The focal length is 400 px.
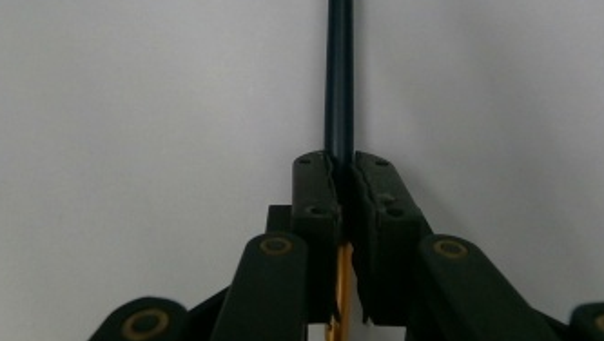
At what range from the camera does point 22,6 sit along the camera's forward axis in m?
0.125

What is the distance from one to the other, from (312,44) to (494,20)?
5.4cm

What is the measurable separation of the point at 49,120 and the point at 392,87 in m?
0.108

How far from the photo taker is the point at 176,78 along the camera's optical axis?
12.1 cm

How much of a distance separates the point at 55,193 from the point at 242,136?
0.062 m

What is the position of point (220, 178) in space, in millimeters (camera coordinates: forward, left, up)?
(120, 25, -2)

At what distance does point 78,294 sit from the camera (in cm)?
12.2

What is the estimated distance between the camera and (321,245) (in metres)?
0.074

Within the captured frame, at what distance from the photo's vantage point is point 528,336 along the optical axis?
0.165 ft

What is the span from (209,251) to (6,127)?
0.253 ft

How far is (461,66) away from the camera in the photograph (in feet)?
0.379

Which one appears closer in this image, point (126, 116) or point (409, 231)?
point (409, 231)

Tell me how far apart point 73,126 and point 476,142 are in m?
0.123

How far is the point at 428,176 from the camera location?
11.6 cm

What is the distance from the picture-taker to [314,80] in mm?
118

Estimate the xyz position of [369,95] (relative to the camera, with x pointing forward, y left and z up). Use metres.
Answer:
(0.117, -0.020, 0.022)

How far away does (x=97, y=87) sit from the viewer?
0.402ft

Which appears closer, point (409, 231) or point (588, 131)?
point (409, 231)

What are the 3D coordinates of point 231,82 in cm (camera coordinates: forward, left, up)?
(12.0, 2.2, 2.7)

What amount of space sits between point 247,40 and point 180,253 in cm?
6.8
